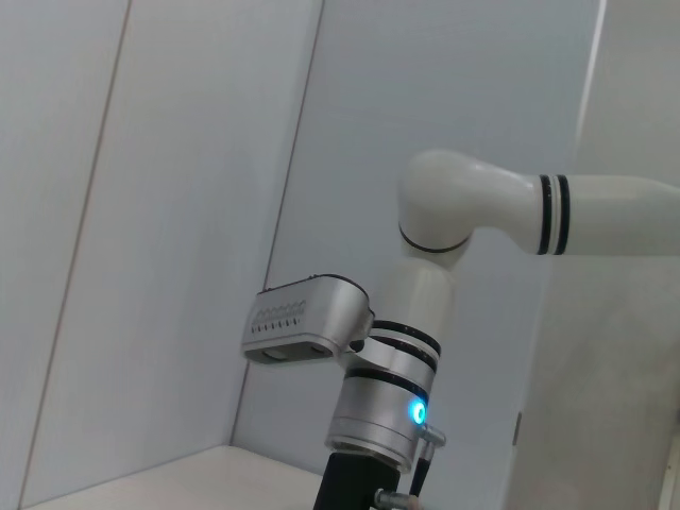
1. In this picture, how far from the camera is the spot at 491,182 in centimetres?
It's 50.0 centimeters away.
2. For the spot at 638,402 and the spot at 426,273, which is farther from the camera?
The more distant is the spot at 638,402.
3. What's the depth to the spot at 200,325 in centimetres?
Its depth is about 79.1 centimeters.
4. Is the spot at 554,403 nearer to the camera than the spot at 299,398, or the other way round?
Should be the spot at 299,398.
5. Camera-to-spot at 413,367 range in centimetres?
50.6 centimeters or so.
6. How far is the spot at 554,403 to the spot at 638,402 in centimetres?
roughly 18.5 centimeters
